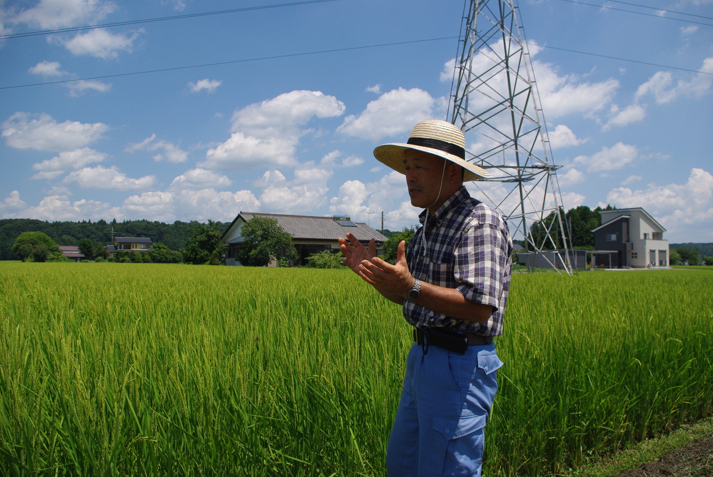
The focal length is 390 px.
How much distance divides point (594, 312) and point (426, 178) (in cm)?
352

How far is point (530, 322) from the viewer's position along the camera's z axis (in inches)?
131

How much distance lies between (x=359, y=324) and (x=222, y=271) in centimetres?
1059

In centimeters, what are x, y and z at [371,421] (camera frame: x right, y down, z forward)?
(7, 81, 175)

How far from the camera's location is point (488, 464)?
6.10 feet

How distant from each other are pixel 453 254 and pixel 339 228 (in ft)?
112

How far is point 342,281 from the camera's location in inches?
324

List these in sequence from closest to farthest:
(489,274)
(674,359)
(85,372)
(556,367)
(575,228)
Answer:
1. (489,274)
2. (85,372)
3. (556,367)
4. (674,359)
5. (575,228)

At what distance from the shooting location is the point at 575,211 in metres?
62.6

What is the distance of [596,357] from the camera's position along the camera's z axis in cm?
257

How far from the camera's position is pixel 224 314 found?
3627 mm

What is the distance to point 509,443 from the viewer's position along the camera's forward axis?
199 centimetres

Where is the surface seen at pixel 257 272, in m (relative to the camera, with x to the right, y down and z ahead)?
(-3.09, 1.08, 12.34)

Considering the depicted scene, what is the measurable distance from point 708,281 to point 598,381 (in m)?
11.6

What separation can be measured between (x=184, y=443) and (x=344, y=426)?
0.64m

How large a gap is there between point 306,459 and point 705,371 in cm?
319

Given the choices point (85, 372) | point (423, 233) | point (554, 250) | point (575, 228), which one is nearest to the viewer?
point (423, 233)

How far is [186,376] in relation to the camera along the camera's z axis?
1.81 m

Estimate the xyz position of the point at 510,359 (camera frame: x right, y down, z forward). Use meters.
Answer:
(0.89, 0.70, 2.27)

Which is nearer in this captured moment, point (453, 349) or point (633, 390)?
point (453, 349)

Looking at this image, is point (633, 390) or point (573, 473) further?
point (633, 390)

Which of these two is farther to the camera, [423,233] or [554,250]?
[554,250]

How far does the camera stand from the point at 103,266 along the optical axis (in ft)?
60.8
